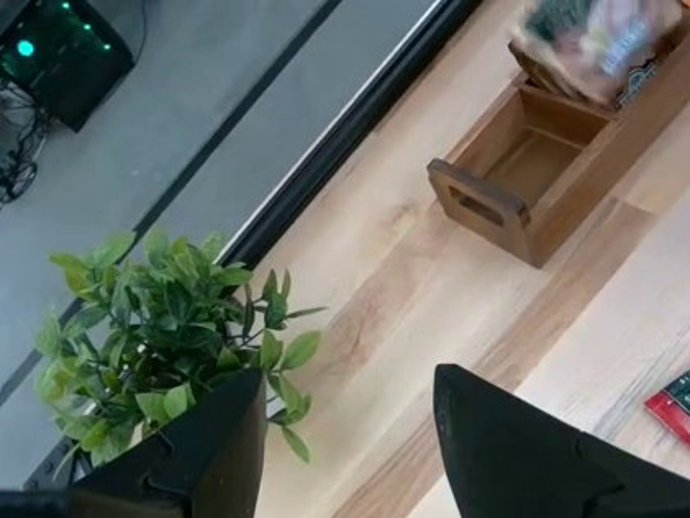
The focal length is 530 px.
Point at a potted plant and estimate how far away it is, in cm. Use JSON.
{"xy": [167, 320], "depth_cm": 29.7}
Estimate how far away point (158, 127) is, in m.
2.274
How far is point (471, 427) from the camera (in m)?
0.087
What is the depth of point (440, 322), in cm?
35.2
